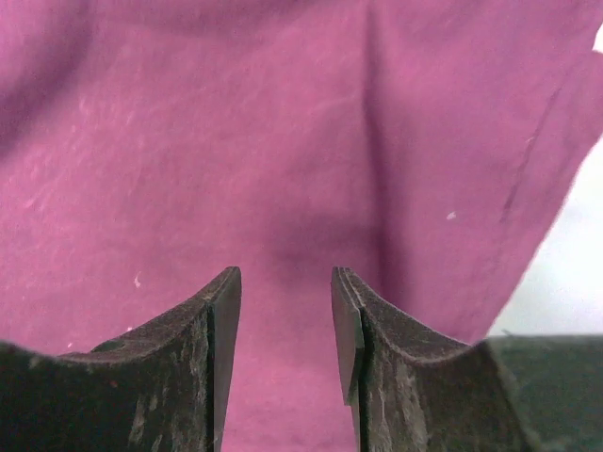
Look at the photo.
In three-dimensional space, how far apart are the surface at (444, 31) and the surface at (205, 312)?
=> 15.5 centimetres
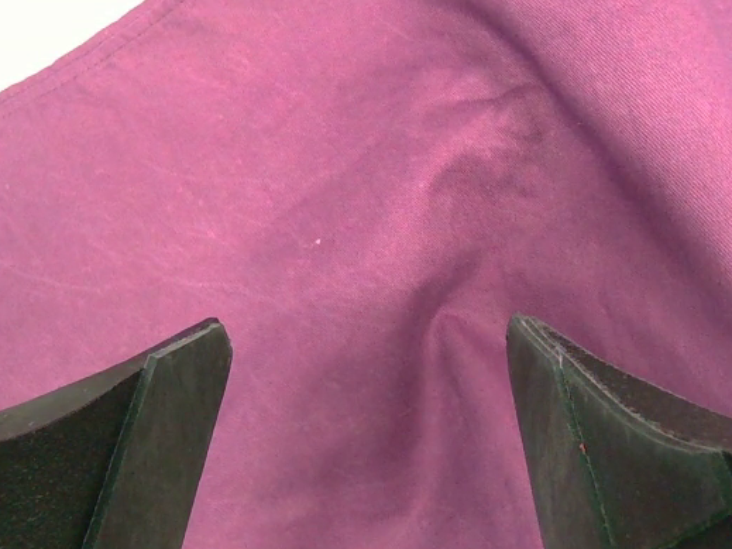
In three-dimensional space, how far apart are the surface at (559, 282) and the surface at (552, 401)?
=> 10.1 centimetres
